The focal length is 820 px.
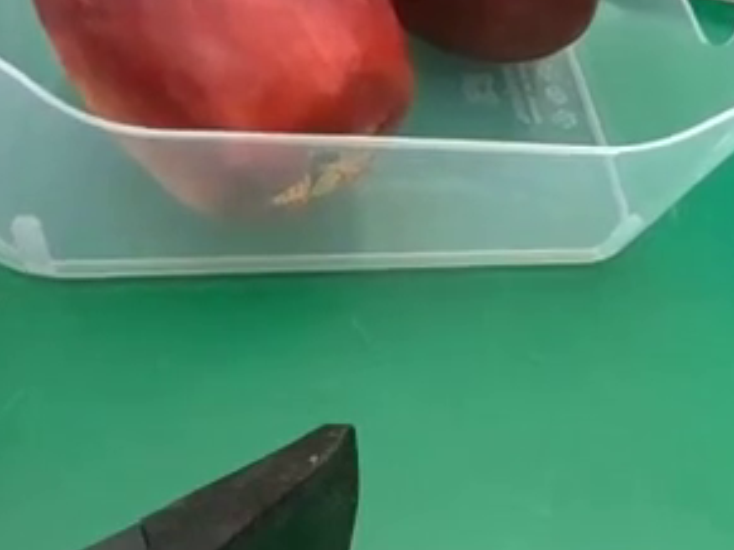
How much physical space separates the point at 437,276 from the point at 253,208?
0.059 m

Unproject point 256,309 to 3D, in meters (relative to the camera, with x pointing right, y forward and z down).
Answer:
(-0.026, 0.207, 0.009)

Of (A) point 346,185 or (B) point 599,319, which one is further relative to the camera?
(B) point 599,319

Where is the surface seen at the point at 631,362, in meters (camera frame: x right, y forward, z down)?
(0.074, 0.221, 0.024)

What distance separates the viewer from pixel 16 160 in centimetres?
16.1

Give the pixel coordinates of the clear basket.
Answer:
(457, 182)

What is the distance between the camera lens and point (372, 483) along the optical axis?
0.190 metres

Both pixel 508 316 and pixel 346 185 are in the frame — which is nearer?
pixel 346 185

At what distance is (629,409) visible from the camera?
212 mm

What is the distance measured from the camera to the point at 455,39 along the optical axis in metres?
0.242

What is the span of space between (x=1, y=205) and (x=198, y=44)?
52 millimetres

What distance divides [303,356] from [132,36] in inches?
3.10

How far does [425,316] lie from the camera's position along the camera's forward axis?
21.5 centimetres

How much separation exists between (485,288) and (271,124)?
82 mm

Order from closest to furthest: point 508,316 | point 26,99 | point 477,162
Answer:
point 26,99 < point 477,162 < point 508,316

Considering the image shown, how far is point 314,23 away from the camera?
0.553 ft

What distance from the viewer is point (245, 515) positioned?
0.083 m

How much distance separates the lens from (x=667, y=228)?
0.249m
